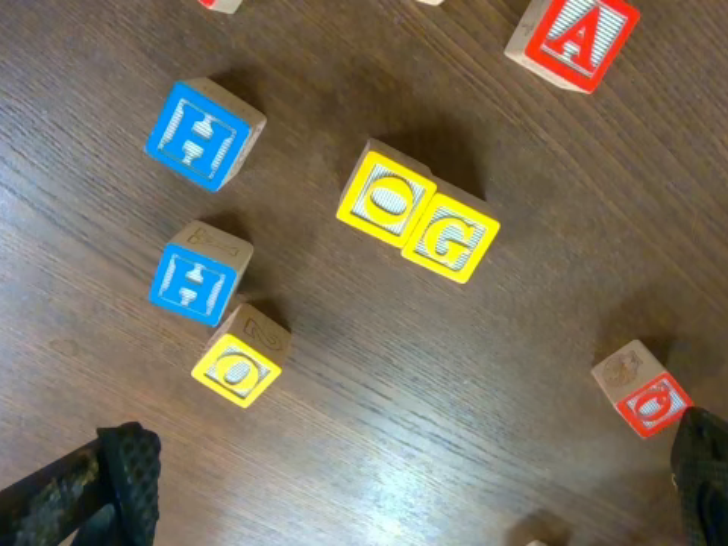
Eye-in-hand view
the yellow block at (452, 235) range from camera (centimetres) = 20.0
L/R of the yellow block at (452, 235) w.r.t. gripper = right
